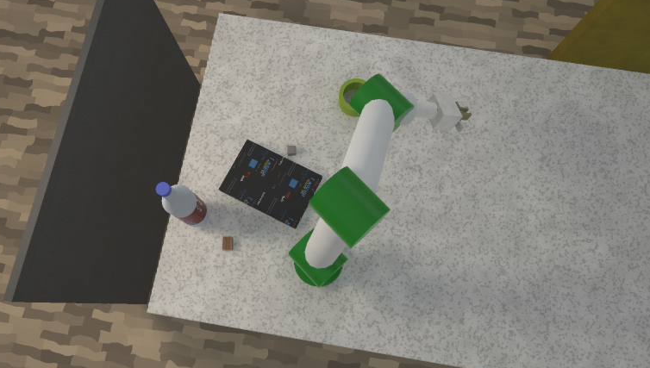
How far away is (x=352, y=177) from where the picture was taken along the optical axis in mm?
858

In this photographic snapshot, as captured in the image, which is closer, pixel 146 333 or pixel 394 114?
pixel 394 114

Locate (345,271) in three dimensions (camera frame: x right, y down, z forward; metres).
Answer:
(0.055, 0.235, 1.335)

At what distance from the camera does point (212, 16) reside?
7.214ft

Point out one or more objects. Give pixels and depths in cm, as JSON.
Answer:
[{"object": "bottle", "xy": [184, 204], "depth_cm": 116.5}, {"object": "book", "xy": [271, 184], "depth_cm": 137.2}]

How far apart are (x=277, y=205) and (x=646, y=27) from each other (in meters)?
1.42

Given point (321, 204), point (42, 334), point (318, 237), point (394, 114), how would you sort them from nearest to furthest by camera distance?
point (321, 204) < point (318, 237) < point (394, 114) < point (42, 334)

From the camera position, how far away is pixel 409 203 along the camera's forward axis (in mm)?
1381

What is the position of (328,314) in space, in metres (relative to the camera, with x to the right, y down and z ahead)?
(0.008, 0.344, 1.307)

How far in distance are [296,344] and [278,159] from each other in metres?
0.82

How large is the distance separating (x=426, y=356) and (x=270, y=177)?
2.068 ft

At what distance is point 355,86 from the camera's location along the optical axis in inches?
56.92

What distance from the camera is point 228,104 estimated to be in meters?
1.45

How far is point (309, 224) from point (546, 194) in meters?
0.67

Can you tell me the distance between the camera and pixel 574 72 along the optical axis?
1480mm

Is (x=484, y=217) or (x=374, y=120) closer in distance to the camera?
(x=374, y=120)

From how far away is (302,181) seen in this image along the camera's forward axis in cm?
137.4

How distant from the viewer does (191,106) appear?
2053 millimetres
